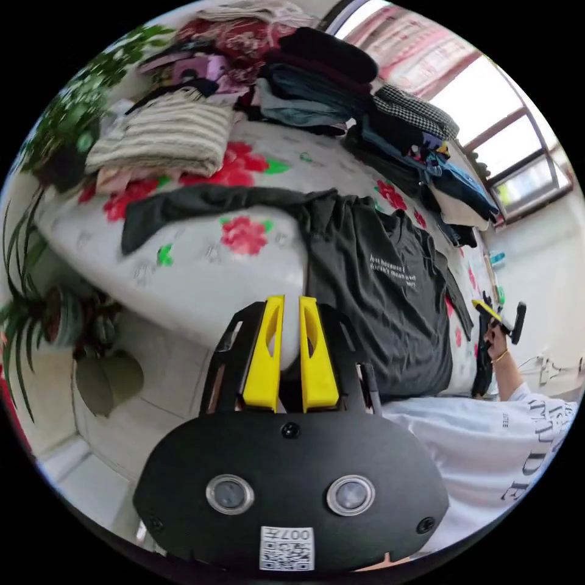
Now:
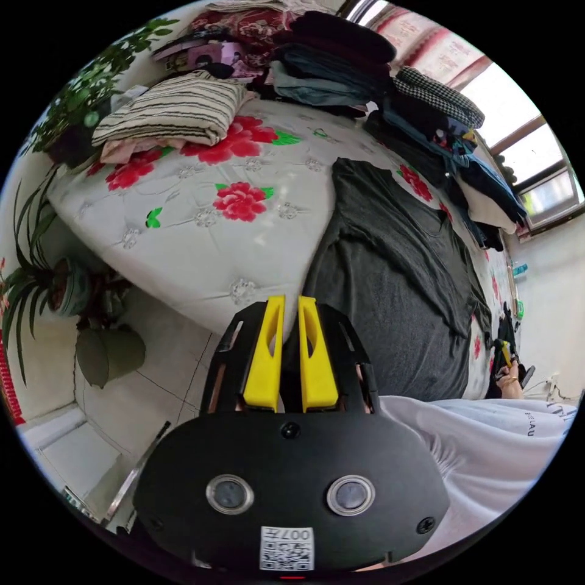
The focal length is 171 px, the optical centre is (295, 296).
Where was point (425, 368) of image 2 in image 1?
[411, 362]
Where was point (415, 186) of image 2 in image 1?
[391, 200]
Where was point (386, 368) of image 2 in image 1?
[377, 366]
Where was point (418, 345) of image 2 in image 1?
[403, 344]
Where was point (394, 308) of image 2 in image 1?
[379, 316]
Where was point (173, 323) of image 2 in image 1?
[167, 343]
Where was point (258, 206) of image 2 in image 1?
[260, 239]
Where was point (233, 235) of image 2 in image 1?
[242, 268]
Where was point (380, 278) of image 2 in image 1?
[366, 292]
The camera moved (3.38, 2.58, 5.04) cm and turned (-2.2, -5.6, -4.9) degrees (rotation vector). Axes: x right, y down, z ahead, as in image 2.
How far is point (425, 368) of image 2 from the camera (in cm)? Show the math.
Same point in image 1: (411, 362)
Lens distortion: too large to triangulate
Depth ≈ 28.8 cm
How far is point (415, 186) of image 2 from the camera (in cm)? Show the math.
Same point in image 1: (391, 200)
Lens distortion: too large to triangulate
Depth ≈ 42.4 cm
